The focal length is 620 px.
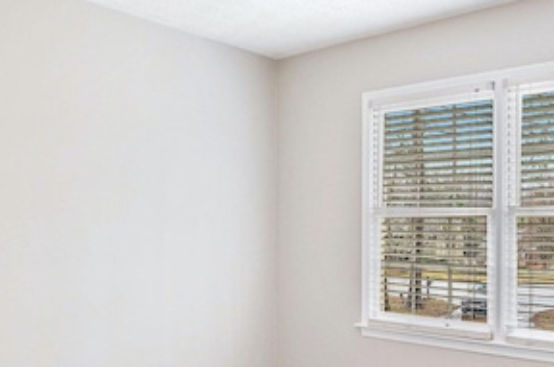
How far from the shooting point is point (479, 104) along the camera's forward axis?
3.41m

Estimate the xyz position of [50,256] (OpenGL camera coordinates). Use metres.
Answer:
(-1.16, -0.40, -3.44)

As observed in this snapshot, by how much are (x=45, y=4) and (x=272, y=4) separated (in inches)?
45.6

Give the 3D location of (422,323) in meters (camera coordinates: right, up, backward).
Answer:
(0.88, -0.85, -3.60)

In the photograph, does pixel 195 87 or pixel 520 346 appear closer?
pixel 520 346

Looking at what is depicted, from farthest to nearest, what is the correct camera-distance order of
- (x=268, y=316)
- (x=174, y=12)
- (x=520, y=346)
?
(x=268, y=316), (x=174, y=12), (x=520, y=346)

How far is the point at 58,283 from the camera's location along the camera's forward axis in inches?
136

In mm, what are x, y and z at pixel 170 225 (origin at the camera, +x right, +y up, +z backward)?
(-637, -274, -3962)

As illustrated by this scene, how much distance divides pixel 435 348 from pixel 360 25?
201 cm

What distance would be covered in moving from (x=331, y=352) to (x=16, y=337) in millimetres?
1875

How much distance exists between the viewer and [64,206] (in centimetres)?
351

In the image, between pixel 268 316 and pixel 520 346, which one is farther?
pixel 268 316

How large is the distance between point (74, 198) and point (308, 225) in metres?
1.53

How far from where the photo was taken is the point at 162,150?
3949 mm

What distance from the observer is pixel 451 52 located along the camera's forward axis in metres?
3.57

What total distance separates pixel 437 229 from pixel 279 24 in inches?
61.2

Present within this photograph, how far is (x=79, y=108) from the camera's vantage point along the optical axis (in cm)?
361

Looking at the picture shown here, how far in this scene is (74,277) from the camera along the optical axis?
352cm

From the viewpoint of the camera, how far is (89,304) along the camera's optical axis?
11.7ft

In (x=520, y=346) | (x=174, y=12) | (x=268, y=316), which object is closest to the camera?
(x=520, y=346)

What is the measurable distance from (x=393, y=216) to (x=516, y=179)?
0.88 metres

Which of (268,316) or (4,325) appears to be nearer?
(4,325)

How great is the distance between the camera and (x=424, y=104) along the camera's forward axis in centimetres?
370
